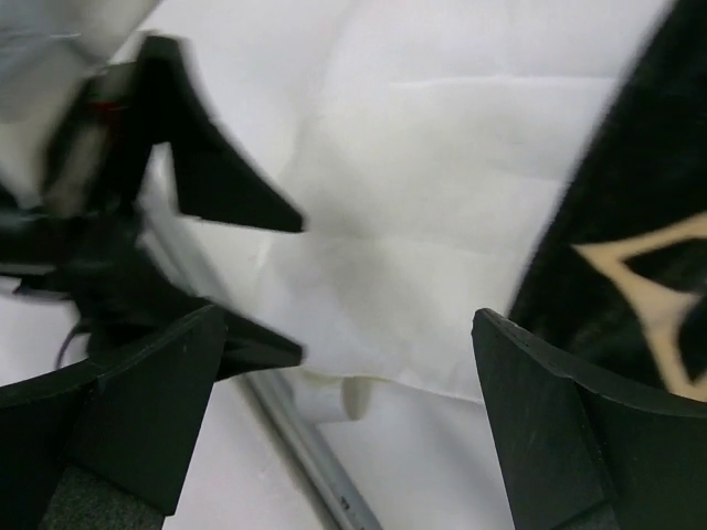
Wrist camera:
Question: how far away is the point at 23,501 from the camera in this shot
Answer in mm. Answer in a sentence.
Answer: It's 66 millimeters away.

Question: distance camera the point at 187,118
Answer in mm. Tell me briefly.
Answer: Approximately 211 millimeters.

Question: Find which of the point at 582,455 and the point at 592,199 lies farther from the camera. Answer in a sentence.
Answer: The point at 592,199 is further.

